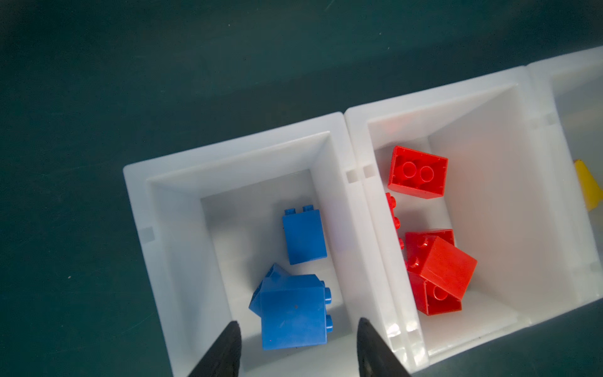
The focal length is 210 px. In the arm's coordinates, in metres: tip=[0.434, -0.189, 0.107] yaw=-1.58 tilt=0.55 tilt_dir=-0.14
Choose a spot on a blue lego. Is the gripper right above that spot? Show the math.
Blue lego: at (306, 246)
Where the gripper would land: (291, 295)
Offset right in the picture ≈ 0.016 m
Offset up in the picture ≈ 0.020 m
Picture right, in the arm's axes = (cos(yaw), sin(yaw)) = (cos(-1.58), sin(-1.58)) = (-0.009, -1.000)
Picture up, in the arm's axes = (-sin(yaw), cos(yaw)) = (1.000, -0.009)
Move = offset right · picture right + offset up · picture up = 0.016 · (-0.009, -1.000) + 0.020 · (1.000, -0.009) = (0.020, -0.016) m
Goal = tip + move = (0.434, -0.189) + (0.020, -0.016) = (0.454, -0.205) m
Length of the move = √(0.020² + (-0.016)²) = 0.026 m
Lined up (within 0.02 m)? 0.026 ≥ 0.02, so no
